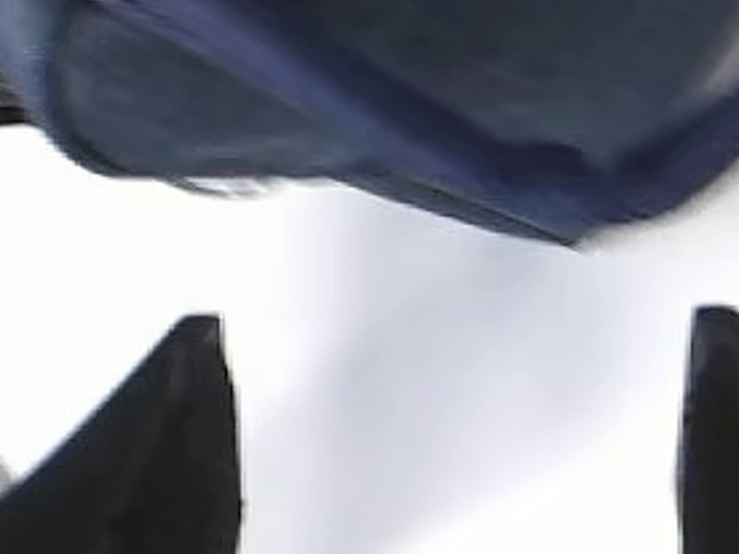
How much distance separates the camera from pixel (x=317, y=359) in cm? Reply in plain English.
Pixel (x=317, y=359) has a depth from the camera of 57.1 centimeters.
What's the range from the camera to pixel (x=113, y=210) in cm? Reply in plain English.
The distance from the camera to pixel (x=113, y=210) is 76.8 centimeters.
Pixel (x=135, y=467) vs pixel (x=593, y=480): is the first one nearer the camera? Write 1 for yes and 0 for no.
1
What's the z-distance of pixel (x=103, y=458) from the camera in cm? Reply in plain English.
Seen from the camera, pixel (x=103, y=458) lies at a depth of 9.4 centimeters.
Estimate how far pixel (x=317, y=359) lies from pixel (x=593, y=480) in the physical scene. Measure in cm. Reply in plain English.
The Euclidean distance from pixel (x=593, y=480) to pixel (x=317, y=359) measures 19.8 centimeters.
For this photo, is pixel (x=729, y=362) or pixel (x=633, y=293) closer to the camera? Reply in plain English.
Looking at pixel (x=729, y=362) and pixel (x=633, y=293), what sits nearer the lens is pixel (x=729, y=362).
